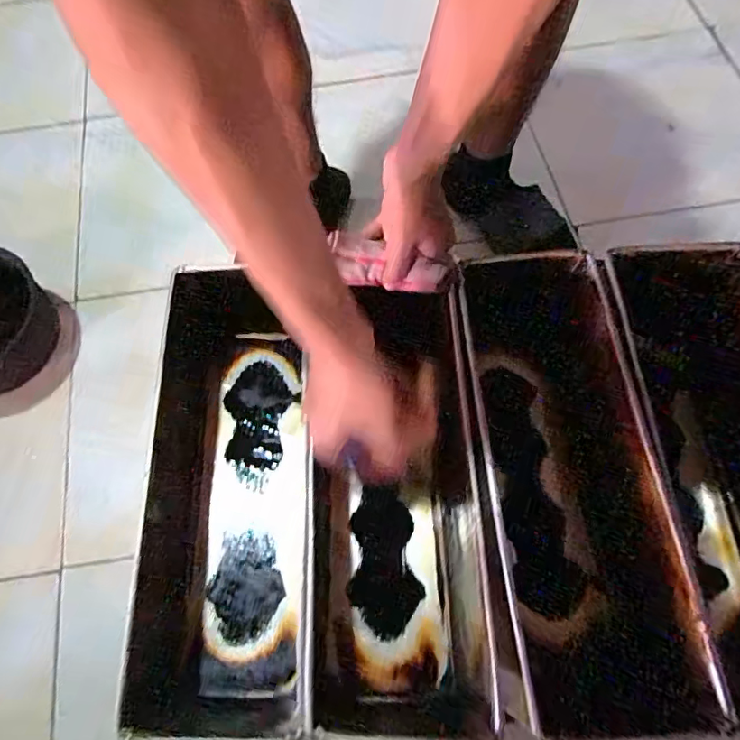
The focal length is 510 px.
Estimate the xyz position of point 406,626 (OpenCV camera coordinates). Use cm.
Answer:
(3.3, 24.8, 49.9)

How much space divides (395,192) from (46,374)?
57.7cm

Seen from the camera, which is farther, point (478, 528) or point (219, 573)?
point (219, 573)

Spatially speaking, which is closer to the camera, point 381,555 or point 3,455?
point 381,555

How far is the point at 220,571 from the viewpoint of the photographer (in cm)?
51.1

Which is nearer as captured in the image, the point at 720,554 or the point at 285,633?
the point at 285,633

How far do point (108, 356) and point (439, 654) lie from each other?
590mm

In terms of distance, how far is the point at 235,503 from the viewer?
0.54 metres

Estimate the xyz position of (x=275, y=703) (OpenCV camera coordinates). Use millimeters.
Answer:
(-88, 303, 458)

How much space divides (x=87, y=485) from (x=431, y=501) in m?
0.46

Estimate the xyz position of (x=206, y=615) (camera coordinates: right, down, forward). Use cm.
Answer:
(-16.3, 24.2, 49.1)

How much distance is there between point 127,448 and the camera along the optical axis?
696 mm

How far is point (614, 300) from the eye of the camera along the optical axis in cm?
50.7

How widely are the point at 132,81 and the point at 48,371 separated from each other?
23.59 inches

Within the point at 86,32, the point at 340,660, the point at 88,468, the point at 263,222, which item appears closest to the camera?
the point at 86,32

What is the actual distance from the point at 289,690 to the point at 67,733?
0.29 meters

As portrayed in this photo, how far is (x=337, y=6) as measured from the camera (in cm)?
124.8

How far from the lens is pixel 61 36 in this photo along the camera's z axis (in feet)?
3.45

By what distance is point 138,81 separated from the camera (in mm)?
244

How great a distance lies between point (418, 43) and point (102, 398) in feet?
3.74

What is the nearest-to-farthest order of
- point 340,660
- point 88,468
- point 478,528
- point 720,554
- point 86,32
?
point 86,32
point 478,528
point 340,660
point 720,554
point 88,468

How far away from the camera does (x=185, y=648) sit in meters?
0.47

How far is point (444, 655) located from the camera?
486 millimetres
